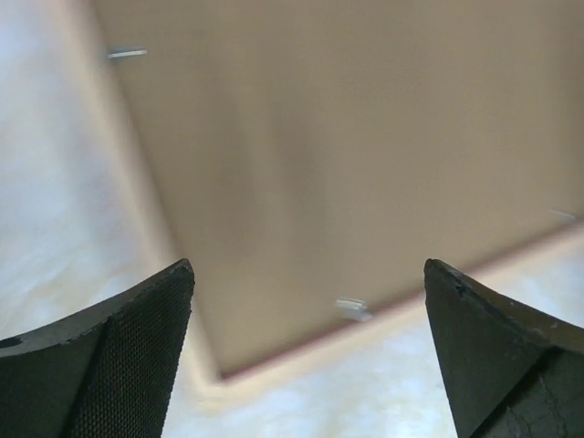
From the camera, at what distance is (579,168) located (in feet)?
1.089

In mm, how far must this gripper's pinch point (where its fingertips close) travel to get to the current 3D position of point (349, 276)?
142

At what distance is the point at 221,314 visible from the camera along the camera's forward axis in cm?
26.4

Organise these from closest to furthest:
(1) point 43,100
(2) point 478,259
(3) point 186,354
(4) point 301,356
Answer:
(1) point 43,100 → (3) point 186,354 → (4) point 301,356 → (2) point 478,259

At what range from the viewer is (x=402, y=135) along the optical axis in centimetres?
28.6

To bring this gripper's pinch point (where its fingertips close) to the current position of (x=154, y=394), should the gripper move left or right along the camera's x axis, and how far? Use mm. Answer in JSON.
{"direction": "left", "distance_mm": 45}

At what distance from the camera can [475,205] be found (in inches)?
12.10

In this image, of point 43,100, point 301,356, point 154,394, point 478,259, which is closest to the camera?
point 154,394

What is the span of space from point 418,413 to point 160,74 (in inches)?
12.32

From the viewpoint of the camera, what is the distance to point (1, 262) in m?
0.231

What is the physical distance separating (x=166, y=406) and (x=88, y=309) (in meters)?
0.044

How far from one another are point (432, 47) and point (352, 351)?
23.3cm

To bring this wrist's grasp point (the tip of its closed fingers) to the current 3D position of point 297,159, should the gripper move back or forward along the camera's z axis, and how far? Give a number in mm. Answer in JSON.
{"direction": "forward", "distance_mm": 119}

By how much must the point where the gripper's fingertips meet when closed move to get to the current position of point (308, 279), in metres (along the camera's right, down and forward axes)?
(0.005, 0.023, 0.128)

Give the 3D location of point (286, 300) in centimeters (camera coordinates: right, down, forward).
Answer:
(-0.3, 5.7, 27.5)

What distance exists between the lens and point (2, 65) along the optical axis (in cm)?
22.2

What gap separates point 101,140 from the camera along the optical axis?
23.8 centimetres

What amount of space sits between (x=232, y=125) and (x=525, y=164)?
0.240 metres

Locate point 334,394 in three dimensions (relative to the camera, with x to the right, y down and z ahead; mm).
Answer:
(32, 130, 291)

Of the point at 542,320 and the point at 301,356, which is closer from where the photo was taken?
the point at 542,320

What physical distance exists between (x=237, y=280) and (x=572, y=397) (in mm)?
218

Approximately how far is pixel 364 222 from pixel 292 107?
3.75 inches

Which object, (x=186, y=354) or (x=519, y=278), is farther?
(x=519, y=278)

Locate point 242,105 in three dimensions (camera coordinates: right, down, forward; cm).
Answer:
(-3.2, -7.3, 25.6)

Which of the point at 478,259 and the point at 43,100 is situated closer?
the point at 43,100

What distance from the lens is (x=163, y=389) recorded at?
11.9 cm

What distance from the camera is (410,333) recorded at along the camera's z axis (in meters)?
0.303
